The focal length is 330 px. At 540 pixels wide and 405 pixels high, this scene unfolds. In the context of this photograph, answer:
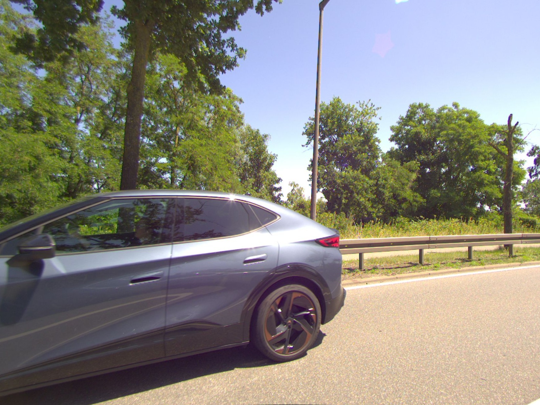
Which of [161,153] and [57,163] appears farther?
[161,153]

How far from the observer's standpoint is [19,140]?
12.0 metres

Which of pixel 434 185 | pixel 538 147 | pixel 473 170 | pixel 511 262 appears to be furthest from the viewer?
pixel 538 147

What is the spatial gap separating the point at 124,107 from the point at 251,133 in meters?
20.1

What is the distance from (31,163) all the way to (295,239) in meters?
13.9

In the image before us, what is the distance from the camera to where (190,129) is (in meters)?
19.0

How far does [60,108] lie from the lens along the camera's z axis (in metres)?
16.5

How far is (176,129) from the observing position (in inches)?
802

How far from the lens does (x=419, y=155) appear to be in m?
28.2

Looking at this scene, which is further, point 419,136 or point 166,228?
point 419,136

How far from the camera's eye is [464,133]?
25986mm

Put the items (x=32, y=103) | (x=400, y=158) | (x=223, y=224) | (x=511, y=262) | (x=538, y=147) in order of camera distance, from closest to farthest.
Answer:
(x=223, y=224) < (x=511, y=262) < (x=32, y=103) < (x=400, y=158) < (x=538, y=147)

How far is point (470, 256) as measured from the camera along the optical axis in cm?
902

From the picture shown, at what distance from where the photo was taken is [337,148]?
76.5ft

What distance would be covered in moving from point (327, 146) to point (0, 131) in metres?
18.1

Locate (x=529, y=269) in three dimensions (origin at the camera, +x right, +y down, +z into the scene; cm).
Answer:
(632, 156, 768)

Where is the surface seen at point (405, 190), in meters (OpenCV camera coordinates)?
(10.23, -0.89, 24.50)

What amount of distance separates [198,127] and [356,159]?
36.2 feet

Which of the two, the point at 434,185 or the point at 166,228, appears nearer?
the point at 166,228

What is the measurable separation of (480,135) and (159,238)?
29148 mm

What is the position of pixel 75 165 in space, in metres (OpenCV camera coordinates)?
(-8.52, -1.58, 15.21)

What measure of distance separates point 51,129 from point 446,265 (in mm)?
16227

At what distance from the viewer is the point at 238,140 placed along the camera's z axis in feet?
91.9
